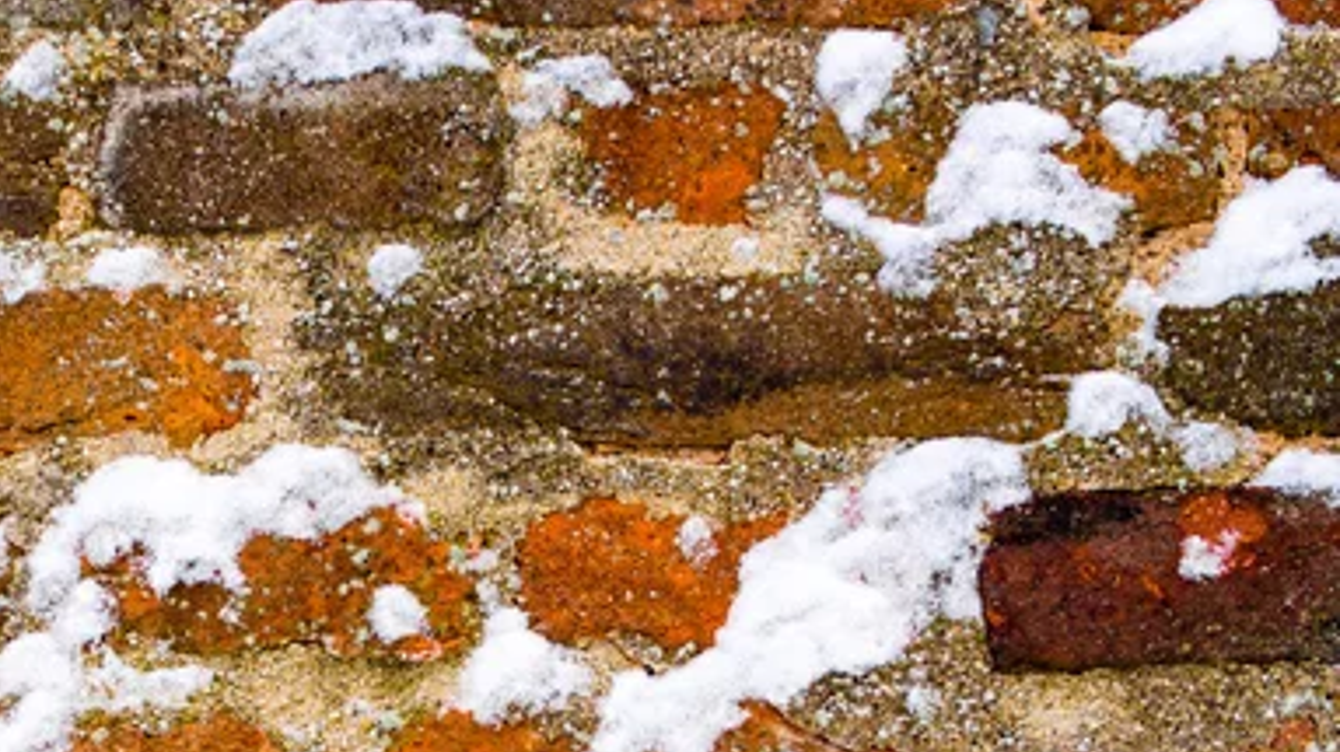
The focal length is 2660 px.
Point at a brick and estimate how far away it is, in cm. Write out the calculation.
Pixel: (715, 358)
Endpoints: (309, 344), (1100, 358)
Span in pixels = √((1100 − 309)² + (358 − 344)²) = 791 px
Real span ≈ 23.3 cm
Distance = focal length × real span / span in pixels = 2660 × 23.3 / 791 = 78.4 cm
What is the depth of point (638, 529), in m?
0.786
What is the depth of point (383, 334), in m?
0.790
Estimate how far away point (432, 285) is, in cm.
78.9
